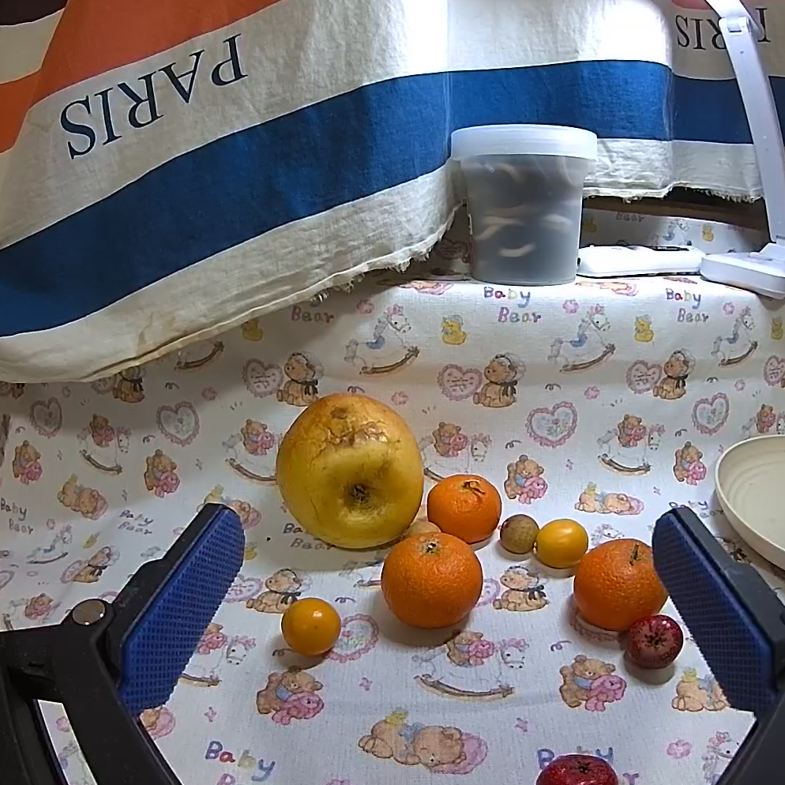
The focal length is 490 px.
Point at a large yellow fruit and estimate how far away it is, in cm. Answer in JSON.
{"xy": [348, 462], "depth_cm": 24.4}
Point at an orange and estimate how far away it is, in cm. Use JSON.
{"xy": [431, 576], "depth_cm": 20.7}
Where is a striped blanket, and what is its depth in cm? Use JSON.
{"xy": [185, 80], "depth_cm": 22.1}
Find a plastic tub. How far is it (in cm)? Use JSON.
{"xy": [523, 174], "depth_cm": 29.0}
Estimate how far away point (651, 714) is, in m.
0.153
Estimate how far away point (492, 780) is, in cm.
13.2
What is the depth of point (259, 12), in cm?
21.8
